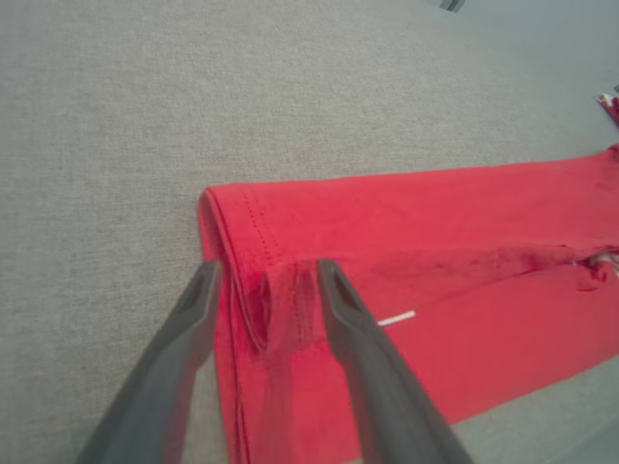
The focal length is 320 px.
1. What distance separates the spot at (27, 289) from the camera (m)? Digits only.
0.109
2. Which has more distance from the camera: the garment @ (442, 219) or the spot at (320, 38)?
spot at (320, 38)
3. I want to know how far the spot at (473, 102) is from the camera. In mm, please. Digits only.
287
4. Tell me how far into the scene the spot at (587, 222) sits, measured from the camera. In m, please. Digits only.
0.258
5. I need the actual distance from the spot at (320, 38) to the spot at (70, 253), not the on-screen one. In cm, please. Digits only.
23.4
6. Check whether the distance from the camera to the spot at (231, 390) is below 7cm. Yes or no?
no
